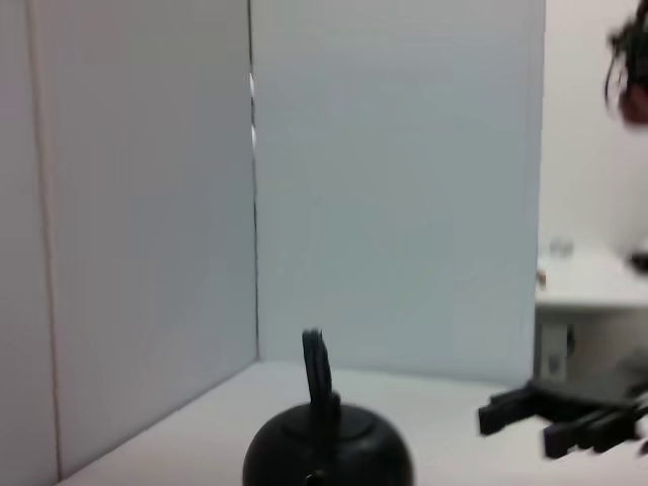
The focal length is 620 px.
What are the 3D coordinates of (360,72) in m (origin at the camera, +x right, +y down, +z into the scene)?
(0.059, -0.234, 0.834)

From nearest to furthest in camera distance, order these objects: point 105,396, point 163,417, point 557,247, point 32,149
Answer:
point 32,149 < point 105,396 < point 163,417 < point 557,247

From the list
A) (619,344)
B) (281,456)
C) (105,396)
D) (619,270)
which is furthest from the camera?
(619,270)

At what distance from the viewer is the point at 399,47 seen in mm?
812

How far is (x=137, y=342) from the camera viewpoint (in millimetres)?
668

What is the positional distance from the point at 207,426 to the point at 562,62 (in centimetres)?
207.8

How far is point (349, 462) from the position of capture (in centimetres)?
43.3

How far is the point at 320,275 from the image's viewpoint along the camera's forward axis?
0.897m

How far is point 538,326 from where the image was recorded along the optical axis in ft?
5.723

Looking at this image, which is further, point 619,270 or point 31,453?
point 619,270

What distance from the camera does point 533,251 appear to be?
0.797 meters

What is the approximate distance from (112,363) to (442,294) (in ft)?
1.433

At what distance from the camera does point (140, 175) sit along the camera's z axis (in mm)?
662

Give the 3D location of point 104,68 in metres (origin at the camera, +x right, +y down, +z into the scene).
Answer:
(-0.208, -0.174, 0.608)

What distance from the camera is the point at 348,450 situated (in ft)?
1.437

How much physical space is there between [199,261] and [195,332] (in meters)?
0.089

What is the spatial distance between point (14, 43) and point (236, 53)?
377mm

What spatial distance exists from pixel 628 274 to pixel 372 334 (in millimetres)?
1399

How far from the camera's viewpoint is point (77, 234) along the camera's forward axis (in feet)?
1.901

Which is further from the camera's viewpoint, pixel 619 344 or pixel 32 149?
pixel 619 344

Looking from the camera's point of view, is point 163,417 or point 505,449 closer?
point 505,449

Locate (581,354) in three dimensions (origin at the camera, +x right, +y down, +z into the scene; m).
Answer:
(0.737, 0.305, 1.737)

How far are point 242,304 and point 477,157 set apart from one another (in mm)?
381
